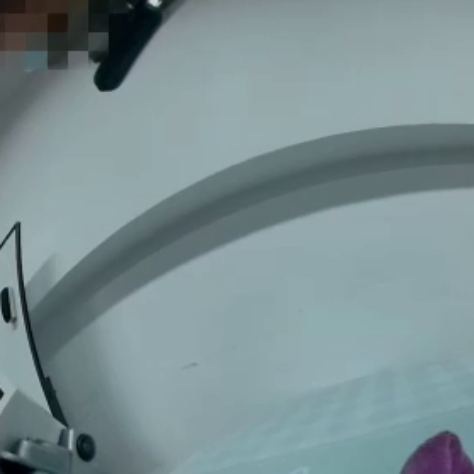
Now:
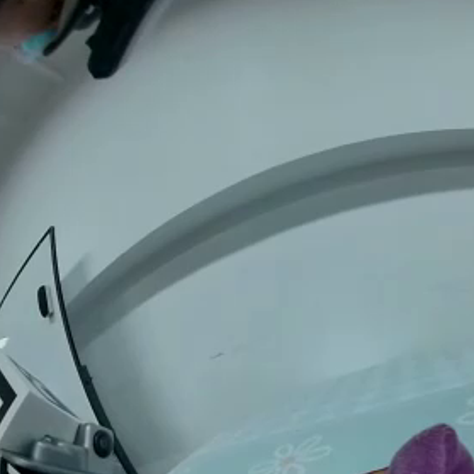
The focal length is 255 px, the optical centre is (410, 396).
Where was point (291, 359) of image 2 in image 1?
[271, 369]
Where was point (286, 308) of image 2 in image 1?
[265, 312]
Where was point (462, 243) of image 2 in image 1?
[458, 245]
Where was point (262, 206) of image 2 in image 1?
[241, 199]
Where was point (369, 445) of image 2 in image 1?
out of view
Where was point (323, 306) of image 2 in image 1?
[307, 311]
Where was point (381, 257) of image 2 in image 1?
[371, 257]
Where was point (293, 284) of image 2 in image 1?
[273, 286]
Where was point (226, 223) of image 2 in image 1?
[201, 218]
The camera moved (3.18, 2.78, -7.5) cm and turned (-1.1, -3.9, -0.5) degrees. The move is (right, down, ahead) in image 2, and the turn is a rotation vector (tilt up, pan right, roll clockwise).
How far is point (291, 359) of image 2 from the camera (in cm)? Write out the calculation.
In image 1: (271, 369)
Lens distortion: too large to triangulate
Depth by eye: about 88.2 cm
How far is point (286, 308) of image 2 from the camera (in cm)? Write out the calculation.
In image 1: (265, 312)
Lens distortion: too large to triangulate
Depth by eye: about 82.5 cm
